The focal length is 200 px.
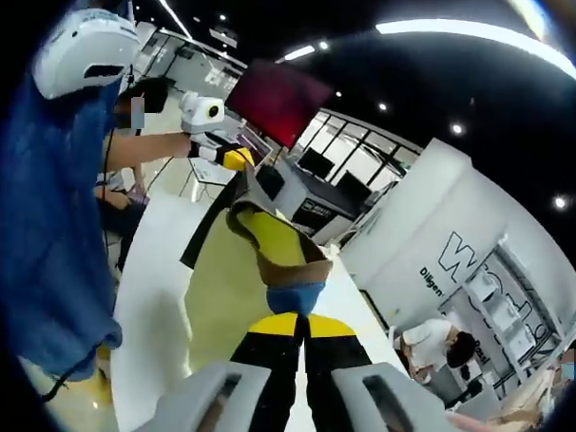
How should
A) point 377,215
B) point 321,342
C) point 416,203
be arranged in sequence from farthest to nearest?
point 377,215
point 416,203
point 321,342

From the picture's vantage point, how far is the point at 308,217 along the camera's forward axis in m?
2.73

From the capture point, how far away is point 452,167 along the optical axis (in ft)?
6.32

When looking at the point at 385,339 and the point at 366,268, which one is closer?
the point at 385,339

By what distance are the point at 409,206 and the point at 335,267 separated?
1810mm

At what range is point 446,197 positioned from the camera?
78.98 inches

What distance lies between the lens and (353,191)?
3759mm

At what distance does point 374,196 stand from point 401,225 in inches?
22.81

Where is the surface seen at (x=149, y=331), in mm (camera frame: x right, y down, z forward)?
(-343, 280, 340)

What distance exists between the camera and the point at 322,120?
216.01 inches

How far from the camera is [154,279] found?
0.47 m

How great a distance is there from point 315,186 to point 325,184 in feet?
2.39

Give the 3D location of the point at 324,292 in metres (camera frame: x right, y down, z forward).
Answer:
(0.180, 0.384, 0.933)

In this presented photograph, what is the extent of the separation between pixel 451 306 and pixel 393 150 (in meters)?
3.12

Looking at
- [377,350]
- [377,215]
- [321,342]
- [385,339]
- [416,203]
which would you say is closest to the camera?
[321,342]

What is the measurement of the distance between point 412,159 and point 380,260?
2.11 meters

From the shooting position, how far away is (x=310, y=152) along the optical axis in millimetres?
3039

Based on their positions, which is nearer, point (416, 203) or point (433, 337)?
point (433, 337)

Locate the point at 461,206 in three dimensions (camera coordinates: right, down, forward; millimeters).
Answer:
(2269, -140, 1891)

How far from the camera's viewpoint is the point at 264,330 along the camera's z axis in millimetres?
83

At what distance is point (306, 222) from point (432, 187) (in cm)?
183.3

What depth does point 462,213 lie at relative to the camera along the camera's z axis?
1.87m

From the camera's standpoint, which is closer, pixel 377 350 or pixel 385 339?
pixel 377 350
